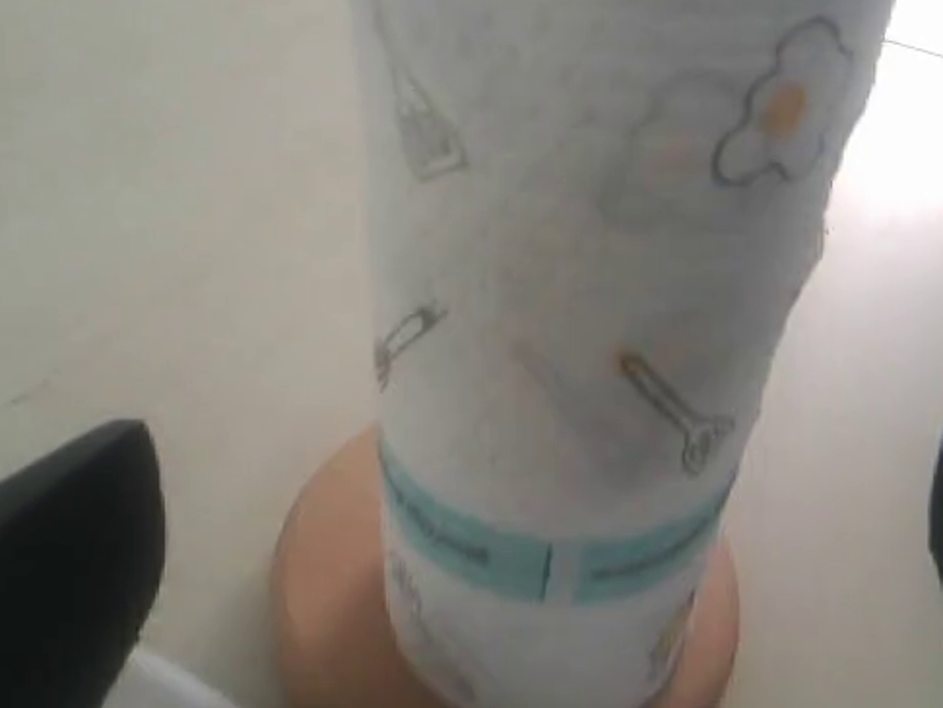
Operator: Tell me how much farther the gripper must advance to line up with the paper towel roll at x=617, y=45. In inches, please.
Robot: 0.6 in
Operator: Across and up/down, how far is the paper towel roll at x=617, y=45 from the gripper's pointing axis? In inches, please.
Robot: right: 0.2 in, then up: 2.2 in
